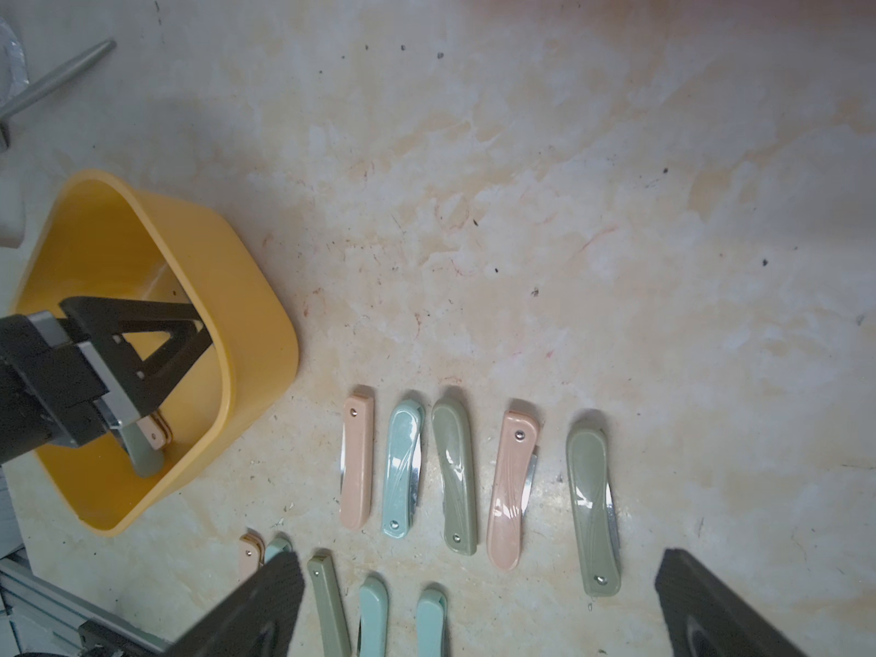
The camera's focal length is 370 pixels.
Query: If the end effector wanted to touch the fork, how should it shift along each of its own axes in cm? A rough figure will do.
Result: 32 left; 14 up; 28 forward
